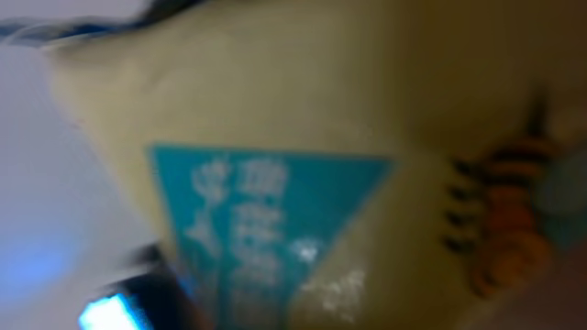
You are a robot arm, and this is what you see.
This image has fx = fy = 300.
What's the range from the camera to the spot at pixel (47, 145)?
approx. 0.220 metres
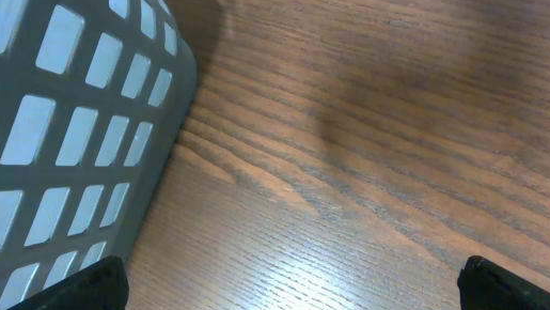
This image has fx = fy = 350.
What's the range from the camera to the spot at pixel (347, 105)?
approx. 0.211 metres
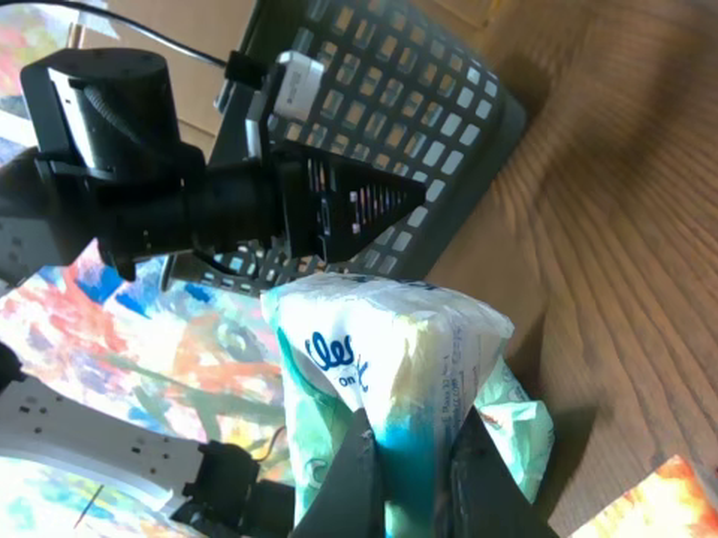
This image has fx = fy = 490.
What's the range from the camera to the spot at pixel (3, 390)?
approx. 0.480 metres
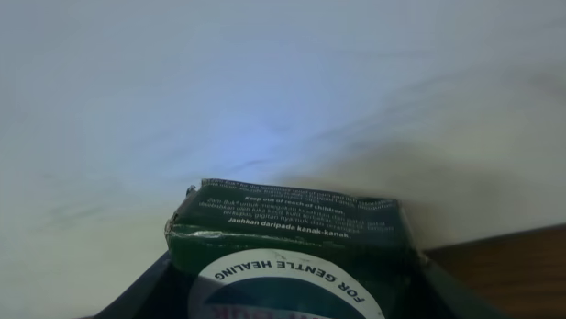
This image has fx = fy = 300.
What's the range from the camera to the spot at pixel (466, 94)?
approx. 0.170 metres
